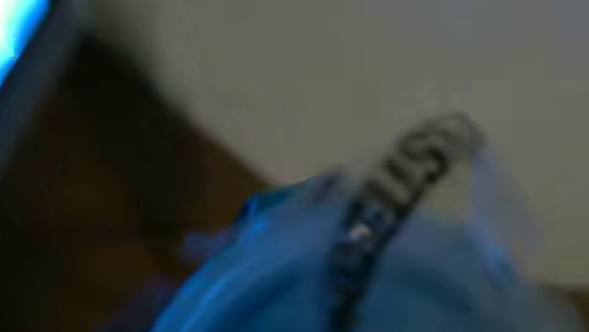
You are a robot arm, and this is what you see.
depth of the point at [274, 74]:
9 inches.
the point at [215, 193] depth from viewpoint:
12 inches.
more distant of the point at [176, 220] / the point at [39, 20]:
The point at [176, 220].
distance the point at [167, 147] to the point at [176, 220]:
2 inches.
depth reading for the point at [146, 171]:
10 inches.
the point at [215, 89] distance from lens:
10 inches.
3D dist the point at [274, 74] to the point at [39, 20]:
5 inches.
